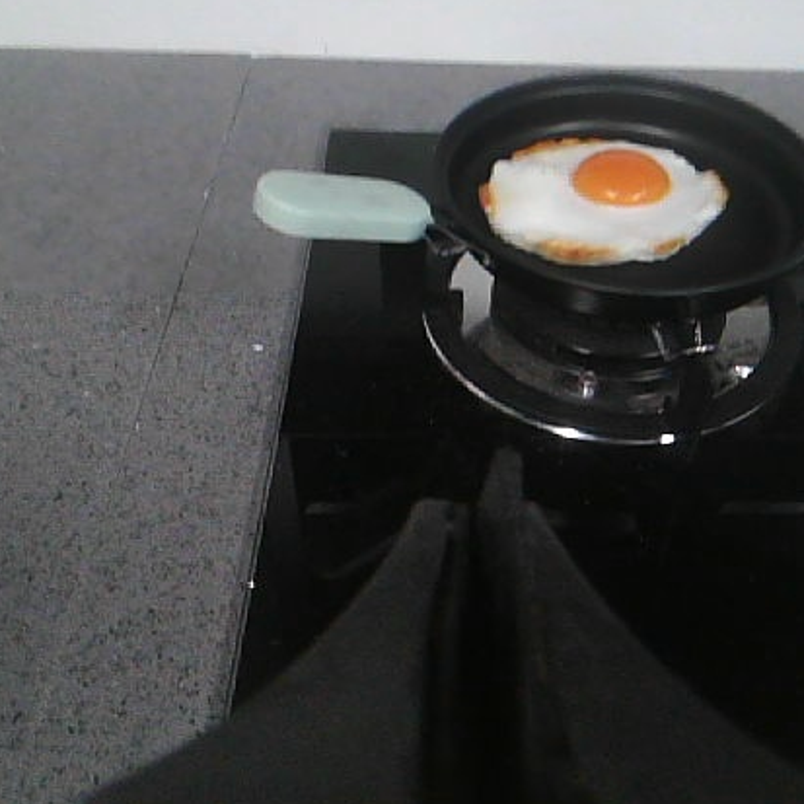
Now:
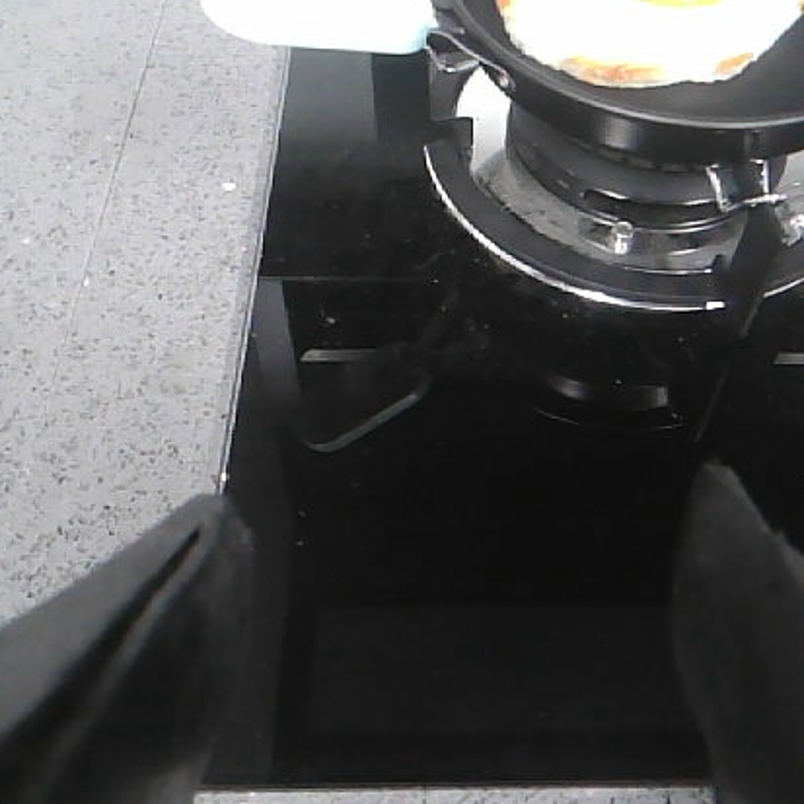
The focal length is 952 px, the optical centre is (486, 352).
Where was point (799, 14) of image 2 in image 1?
[722, 208]
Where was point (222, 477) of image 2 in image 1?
[250, 585]
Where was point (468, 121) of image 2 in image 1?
[458, 294]
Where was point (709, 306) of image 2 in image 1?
[662, 440]
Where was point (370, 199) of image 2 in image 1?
[377, 357]
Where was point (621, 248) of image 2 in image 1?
[588, 393]
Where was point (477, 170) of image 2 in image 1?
[467, 332]
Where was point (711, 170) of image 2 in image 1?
[655, 328]
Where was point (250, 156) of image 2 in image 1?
[276, 323]
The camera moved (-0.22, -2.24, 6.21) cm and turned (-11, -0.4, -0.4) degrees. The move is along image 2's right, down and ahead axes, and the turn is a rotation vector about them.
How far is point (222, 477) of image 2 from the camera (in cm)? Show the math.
Match in image 1: (250, 585)
Lens distortion: small
Corrected for the turn = (250, 585) rotated by (11, 0.4, 0.4) degrees = (262, 396)
Parallax in y = 396 - 477 = -81 px
Pixels from centre = 396 - 352 = 44 px
Depth = (focal length × move down - pixels from centre × move ahead) / parallax = (952 × (-2.24) - 44 × 6.21) / (-81) = (-2132.48 - 273.24) / (-81) = -2405.72 / (-81) = 29.7 cm
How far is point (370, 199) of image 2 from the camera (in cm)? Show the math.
Match in image 1: (377, 357)
Lens distortion: small
Corrected for the turn = (377, 357) rotated by (11, 0.4, 0.4) degrees = (382, 171)
Parallax in y = 171 - 199 = -28 px
Pixels from centre = 171 - 352 = -181 px
Depth = (focal length × move down - pixels from centre × move ahead) / parallax = (952 × (-2.24) - (-181) × 6.21) / (-28) = (-2132.48 - (-1124.01)) / (-28) = -1008.47 / (-28) = 36.0 cm
